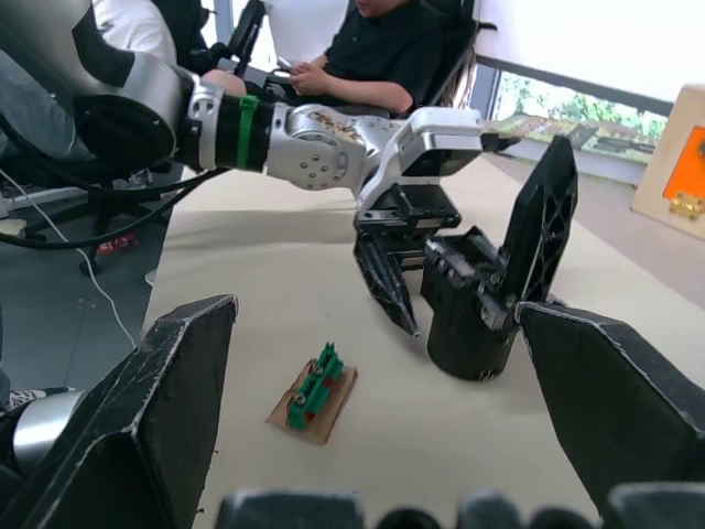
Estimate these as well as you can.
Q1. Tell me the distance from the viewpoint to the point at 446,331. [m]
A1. 0.23

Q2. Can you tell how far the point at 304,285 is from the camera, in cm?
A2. 30

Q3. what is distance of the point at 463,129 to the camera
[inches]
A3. 10

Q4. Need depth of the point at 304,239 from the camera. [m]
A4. 0.36

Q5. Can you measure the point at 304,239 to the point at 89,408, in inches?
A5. 12

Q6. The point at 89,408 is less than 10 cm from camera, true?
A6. yes

